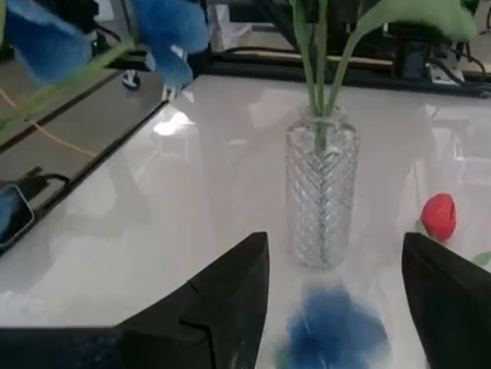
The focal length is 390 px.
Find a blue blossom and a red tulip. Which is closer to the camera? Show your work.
Blue blossom: pixel (169, 18), depth ≈ 12.0 cm
Red tulip: pixel (438, 212), depth ≈ 34.9 cm
Compare the depths: 12.0 < 34.9
Closer: blue blossom
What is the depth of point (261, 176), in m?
0.440
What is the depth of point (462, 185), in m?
0.428
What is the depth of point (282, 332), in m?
0.280
